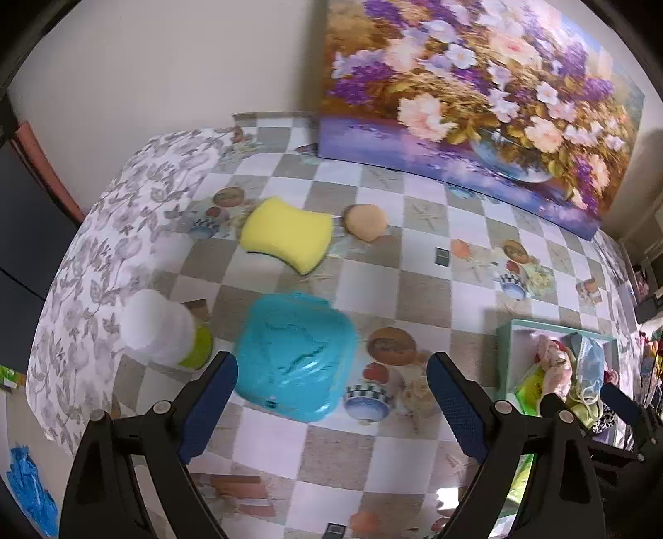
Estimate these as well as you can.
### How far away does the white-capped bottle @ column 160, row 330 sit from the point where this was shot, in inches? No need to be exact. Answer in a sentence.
Relative to the camera, the white-capped bottle @ column 160, row 330 sits at a depth of 6 inches.

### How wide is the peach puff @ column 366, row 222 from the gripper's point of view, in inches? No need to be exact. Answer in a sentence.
Width-wise, the peach puff @ column 366, row 222 comes in at 2 inches.

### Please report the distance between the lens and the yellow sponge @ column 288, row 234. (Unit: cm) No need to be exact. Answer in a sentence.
From the viewpoint of this photo, the yellow sponge @ column 288, row 234 is 27 centimeters away.

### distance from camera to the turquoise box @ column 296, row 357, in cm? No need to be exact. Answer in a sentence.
The camera is separated from the turquoise box @ column 296, row 357 by 16 centimeters.

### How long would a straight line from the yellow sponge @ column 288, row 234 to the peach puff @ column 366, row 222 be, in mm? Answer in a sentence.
Between the yellow sponge @ column 288, row 234 and the peach puff @ column 366, row 222, the distance is 95 millimeters.

